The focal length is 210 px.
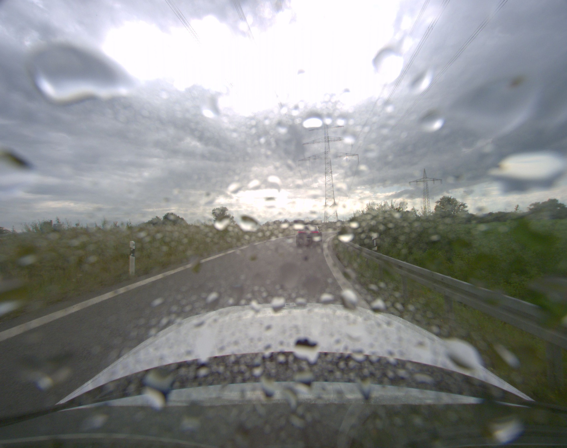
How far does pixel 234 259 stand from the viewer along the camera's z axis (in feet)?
30.0

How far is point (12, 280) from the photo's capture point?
265 inches

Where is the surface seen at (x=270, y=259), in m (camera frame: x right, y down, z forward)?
(-0.76, 1.59, 9.32)

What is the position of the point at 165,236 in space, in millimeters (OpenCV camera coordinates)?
(-8802, 983, 15343)

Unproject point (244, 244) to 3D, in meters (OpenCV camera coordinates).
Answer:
(-3.46, 1.70, 17.05)

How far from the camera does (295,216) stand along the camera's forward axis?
1468 cm

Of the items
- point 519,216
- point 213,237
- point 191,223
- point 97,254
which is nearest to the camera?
point 519,216

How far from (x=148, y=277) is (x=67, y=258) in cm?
597

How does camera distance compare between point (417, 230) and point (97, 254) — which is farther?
point (417, 230)

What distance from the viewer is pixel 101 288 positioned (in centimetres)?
520

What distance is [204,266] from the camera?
7.71 meters

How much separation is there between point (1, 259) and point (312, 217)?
1365cm

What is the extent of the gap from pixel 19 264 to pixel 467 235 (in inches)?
784

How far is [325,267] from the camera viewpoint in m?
7.59

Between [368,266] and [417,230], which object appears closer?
[368,266]

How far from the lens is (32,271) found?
7.60m

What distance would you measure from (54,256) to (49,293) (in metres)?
4.86

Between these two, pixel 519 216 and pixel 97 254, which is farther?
pixel 97 254

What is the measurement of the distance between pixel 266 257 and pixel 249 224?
1003 inches

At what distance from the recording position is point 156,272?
6.65 metres

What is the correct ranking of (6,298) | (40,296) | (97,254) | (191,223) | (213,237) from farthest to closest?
1. (191,223)
2. (213,237)
3. (97,254)
4. (6,298)
5. (40,296)

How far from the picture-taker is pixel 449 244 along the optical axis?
11.5 meters

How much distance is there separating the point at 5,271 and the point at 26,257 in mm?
1047
